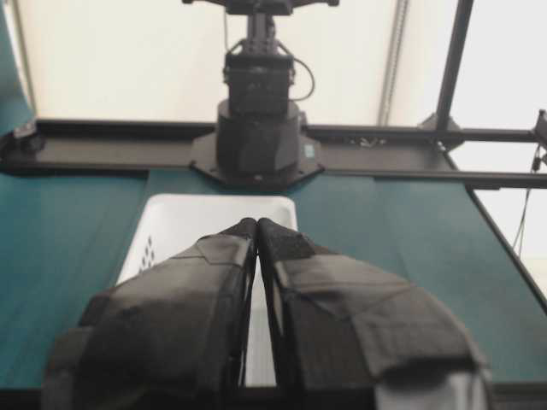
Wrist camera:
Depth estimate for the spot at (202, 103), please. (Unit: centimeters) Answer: approx. 144.6 centimeters
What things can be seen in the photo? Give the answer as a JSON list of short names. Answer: ["dark gripper fingers", "white container with holes", "teal table", "black robot base", "black metal frame", "cable", "pale backdrop"]
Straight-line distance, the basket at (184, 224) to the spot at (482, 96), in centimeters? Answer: approx. 109.4 centimeters
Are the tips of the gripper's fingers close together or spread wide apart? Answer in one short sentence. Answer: The fingertips are close together.
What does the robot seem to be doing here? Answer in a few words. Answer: Reaching over a white container
